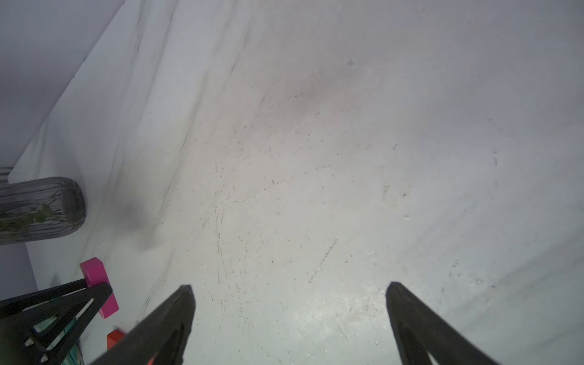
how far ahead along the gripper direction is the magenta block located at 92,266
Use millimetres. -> roughly 100 millimetres
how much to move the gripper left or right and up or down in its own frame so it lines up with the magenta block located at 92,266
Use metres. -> left 0.222 metres and down 0.097 metres
